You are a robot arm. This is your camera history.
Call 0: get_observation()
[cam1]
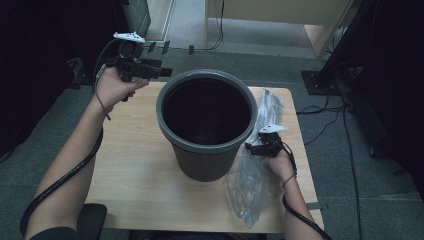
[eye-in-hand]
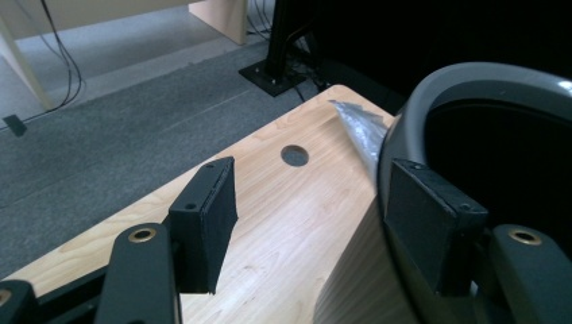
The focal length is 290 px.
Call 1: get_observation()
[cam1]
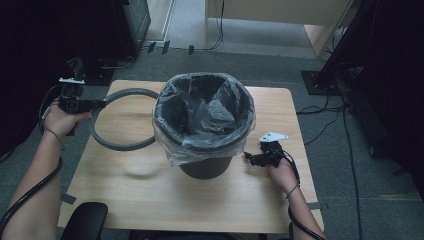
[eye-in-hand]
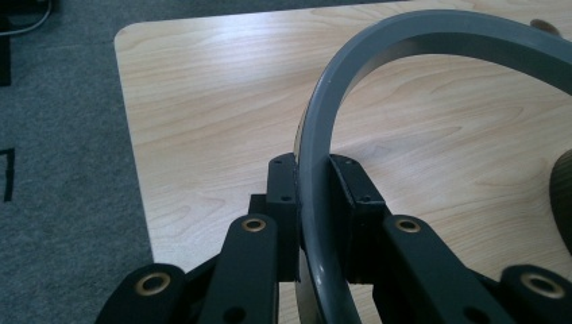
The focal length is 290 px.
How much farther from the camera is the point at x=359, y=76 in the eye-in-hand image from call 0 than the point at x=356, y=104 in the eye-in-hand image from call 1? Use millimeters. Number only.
1267
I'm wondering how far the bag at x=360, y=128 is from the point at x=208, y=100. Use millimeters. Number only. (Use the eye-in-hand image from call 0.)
1209
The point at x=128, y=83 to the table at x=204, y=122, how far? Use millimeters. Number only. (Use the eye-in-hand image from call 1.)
75
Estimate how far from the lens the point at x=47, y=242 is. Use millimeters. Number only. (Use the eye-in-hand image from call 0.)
976
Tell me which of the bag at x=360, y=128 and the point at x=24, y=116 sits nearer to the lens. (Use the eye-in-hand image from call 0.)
bag at x=360, y=128
